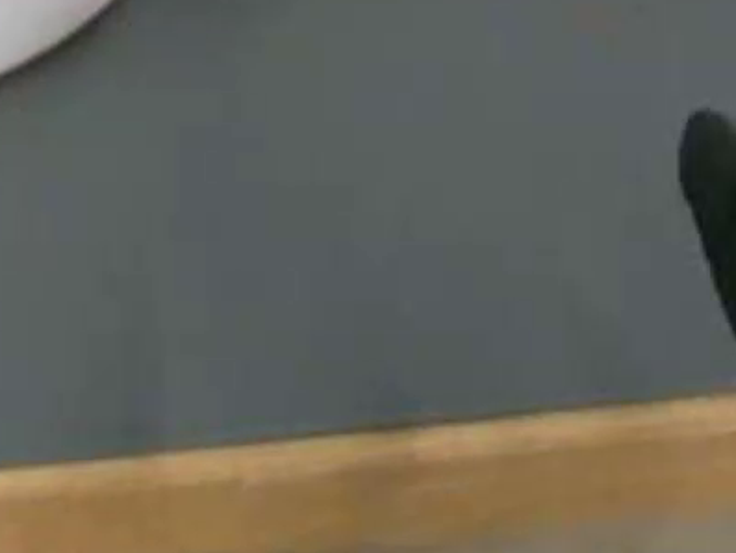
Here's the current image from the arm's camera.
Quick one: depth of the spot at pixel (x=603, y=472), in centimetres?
19.9 centimetres

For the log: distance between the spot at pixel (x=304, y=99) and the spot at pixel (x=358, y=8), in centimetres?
4.1 centimetres

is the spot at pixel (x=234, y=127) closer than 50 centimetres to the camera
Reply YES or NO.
YES

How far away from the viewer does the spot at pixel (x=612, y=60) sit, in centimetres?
27.4 centimetres

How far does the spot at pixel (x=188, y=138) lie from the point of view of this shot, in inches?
8.9 inches

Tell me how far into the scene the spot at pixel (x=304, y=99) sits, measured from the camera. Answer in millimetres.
243 millimetres

